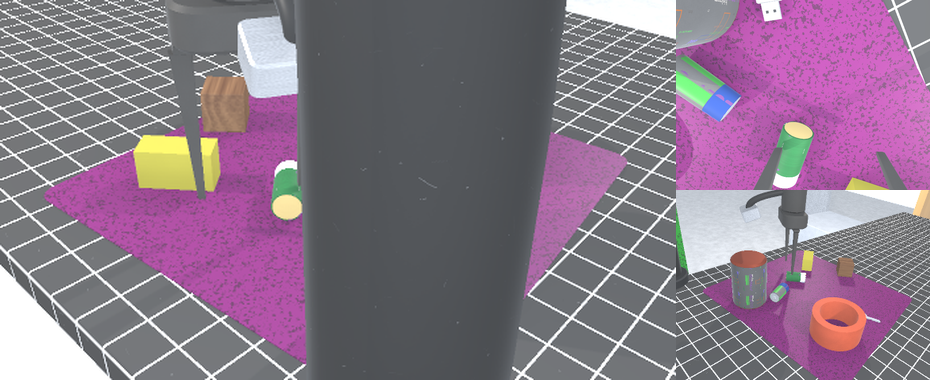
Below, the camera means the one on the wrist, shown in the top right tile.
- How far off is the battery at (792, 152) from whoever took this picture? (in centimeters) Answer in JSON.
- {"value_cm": 16}
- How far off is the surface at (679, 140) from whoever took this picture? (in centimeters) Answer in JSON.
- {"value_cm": 20}
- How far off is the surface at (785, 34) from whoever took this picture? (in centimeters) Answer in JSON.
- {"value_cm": 16}
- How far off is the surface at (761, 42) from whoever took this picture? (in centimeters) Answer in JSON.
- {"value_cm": 16}
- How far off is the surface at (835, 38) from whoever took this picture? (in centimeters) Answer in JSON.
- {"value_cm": 16}
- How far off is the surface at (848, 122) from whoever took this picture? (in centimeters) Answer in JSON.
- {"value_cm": 18}
